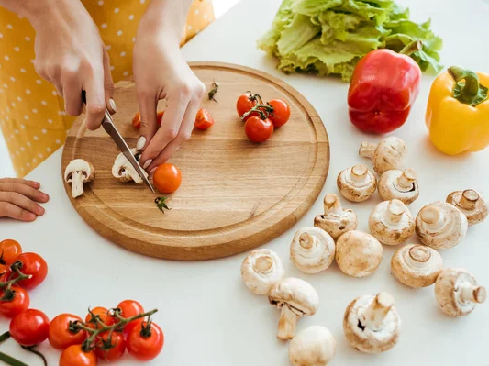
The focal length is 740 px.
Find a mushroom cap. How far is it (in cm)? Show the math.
Location: (368, 334)
Opposite edges: (344, 313), (396, 342)
Span in the image = sqrt((396 - 344)**2 + (342 - 313)**2) = 60 px
Real span ~ 5.5 cm
Depth = focal length * real span / span in the image = 740 * 5.5 / 60 = 67.8 cm
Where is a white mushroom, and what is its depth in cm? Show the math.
Location: (293, 304)
Opposite edges: (284, 338), (298, 279)
Span in the image = sqrt((298 - 284)**2 + (338 - 279)**2) = 61 px
Real span ~ 5.8 cm
Depth = focal length * real span / span in the image = 740 * 5.8 / 61 = 70.4 cm
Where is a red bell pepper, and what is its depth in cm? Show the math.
Location: (383, 89)
Opposite edges: (363, 130), (411, 42)
Span in the image = sqrt((411 - 363)**2 + (130 - 42)**2) = 100 px
Real span ~ 11.9 cm
Depth = focal length * real span / span in the image = 740 * 11.9 / 100 = 88.1 cm
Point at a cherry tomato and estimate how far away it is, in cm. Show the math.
Location: (145, 341)
Opposite edges: (131, 354), (160, 327)
Span in the image = sqrt((160 - 131)**2 + (354 - 327)**2) = 40 px
Real span ~ 3.6 cm
Depth = focal length * real span / span in the image = 740 * 3.6 / 40 = 66.6 cm
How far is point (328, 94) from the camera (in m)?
0.975
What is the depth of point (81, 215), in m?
0.813
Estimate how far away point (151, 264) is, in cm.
78.2
